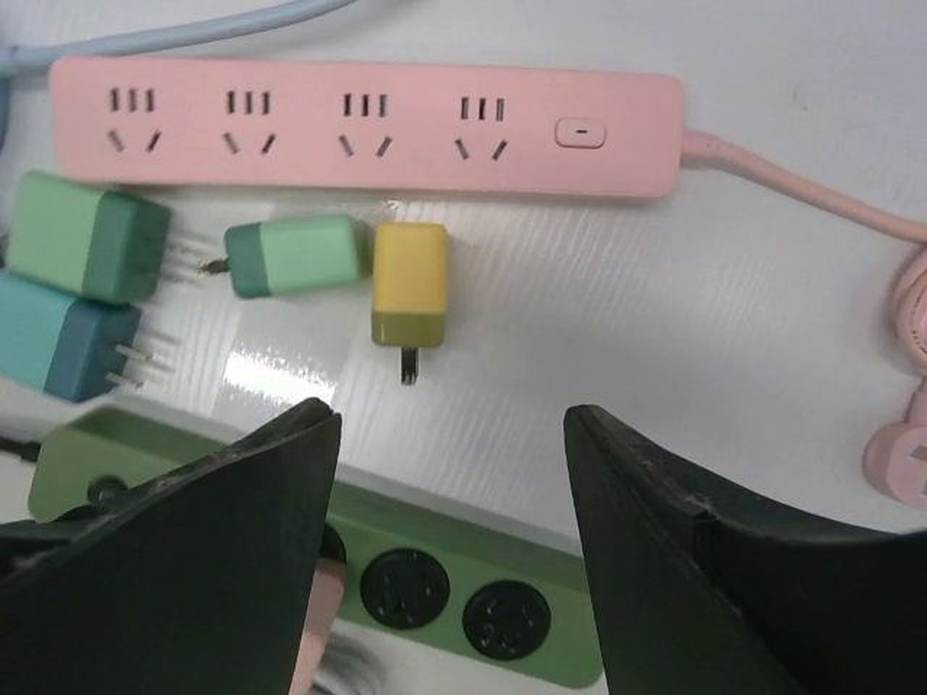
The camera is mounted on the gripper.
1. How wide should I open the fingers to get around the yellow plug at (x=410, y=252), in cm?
2.6cm, roughly.
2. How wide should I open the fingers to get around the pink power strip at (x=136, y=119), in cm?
4.3cm, roughly.
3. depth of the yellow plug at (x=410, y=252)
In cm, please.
About 19.9cm from the camera.
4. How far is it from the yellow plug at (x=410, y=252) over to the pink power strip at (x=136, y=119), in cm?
They're about 11.0cm apart.
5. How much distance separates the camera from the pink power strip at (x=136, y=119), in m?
Estimated at 0.202m.
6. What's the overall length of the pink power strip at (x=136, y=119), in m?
I'd put the pink power strip at (x=136, y=119) at 0.226m.
